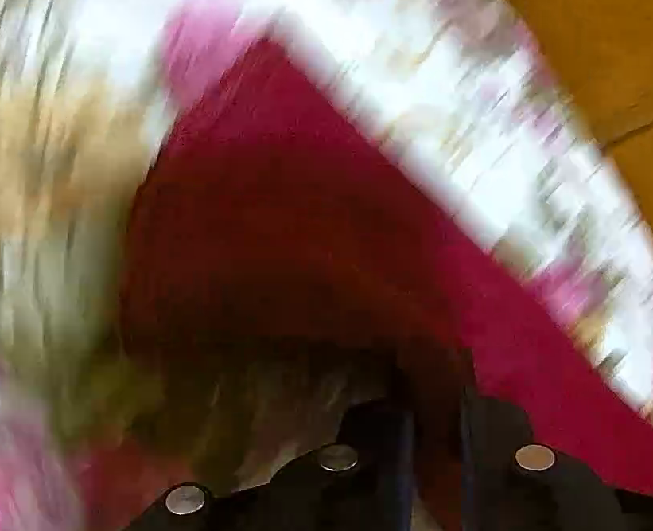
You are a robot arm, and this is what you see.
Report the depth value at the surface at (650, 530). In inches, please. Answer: 2.1 inches.
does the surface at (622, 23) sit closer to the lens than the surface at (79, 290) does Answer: No.
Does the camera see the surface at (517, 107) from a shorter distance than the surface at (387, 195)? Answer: No.
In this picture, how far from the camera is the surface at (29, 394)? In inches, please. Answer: 3.3 inches.
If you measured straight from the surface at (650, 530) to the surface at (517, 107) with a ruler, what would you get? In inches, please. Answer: 8.8 inches.
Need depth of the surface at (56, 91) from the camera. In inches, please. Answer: 3.9 inches.
